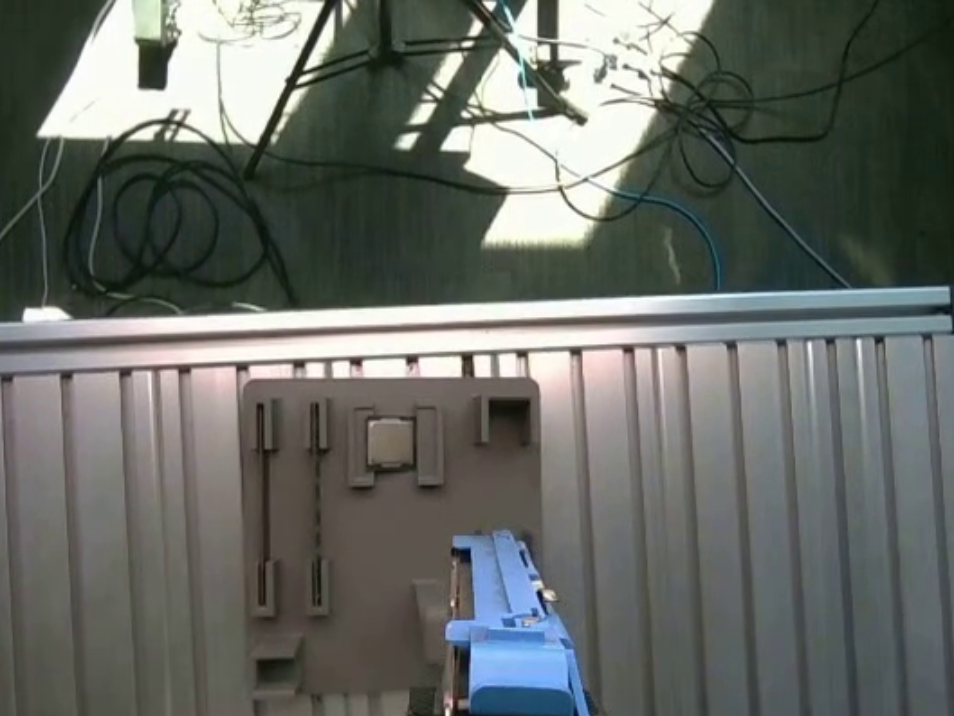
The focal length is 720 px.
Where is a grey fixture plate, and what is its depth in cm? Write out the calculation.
Location: (424, 460)
Opposite edges: (388, 379), (397, 687)
Size in pixels = √((397 − 388)² + (687 − 379)²) = 308 px
Real size ≈ 21.7 cm
Distance = focal length × real size ÷ size in pixels = 720 × 21.7 ÷ 308 = 50.7 cm
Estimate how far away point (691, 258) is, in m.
1.422
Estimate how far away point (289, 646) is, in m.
0.470
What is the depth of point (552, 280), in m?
1.387
